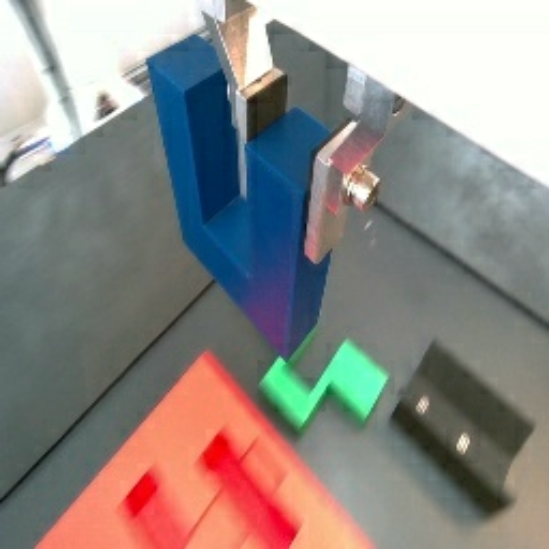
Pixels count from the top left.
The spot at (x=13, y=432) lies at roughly 36cm from the camera.
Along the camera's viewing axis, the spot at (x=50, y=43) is 45cm out.
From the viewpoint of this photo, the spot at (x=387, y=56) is 7cm away.
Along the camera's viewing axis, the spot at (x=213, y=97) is 17cm out.
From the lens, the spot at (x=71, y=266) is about 39cm away.
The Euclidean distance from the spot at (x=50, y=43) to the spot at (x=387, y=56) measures 54cm.
